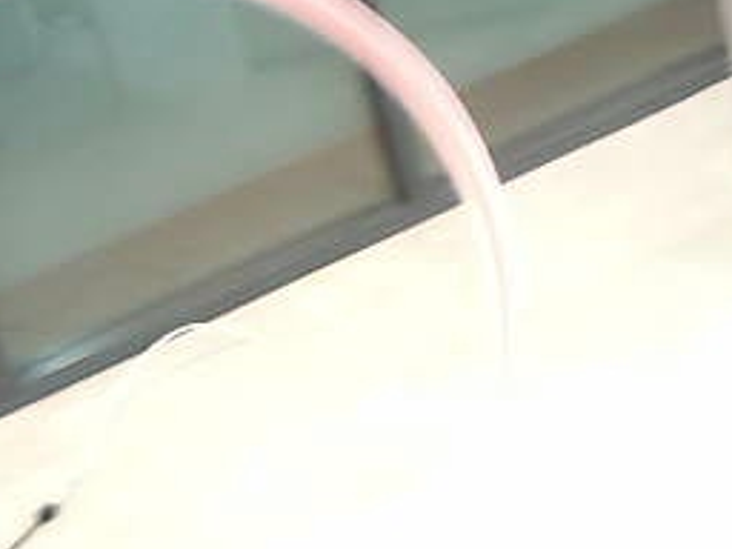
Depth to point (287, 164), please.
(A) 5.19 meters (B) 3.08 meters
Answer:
B
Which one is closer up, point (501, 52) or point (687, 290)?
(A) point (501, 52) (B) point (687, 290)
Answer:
B
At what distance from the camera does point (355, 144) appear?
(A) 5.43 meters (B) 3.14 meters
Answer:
B
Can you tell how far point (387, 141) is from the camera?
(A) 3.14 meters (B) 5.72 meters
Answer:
A
